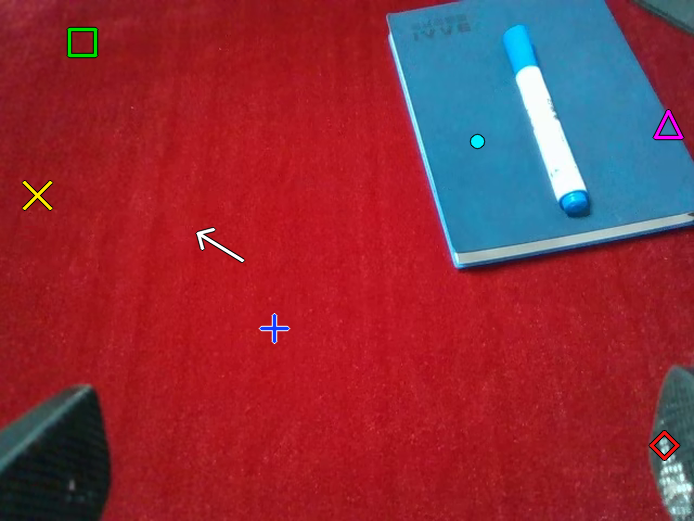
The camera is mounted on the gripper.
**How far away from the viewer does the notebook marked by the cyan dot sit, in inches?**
16.3 in

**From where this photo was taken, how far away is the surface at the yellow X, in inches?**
17.0 in

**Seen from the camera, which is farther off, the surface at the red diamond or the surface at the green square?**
the surface at the green square

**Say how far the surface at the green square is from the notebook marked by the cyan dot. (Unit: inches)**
12.2 in

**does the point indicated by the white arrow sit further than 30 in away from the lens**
no

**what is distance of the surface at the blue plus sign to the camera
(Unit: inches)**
14.8 in

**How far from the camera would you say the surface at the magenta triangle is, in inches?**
16.2 in

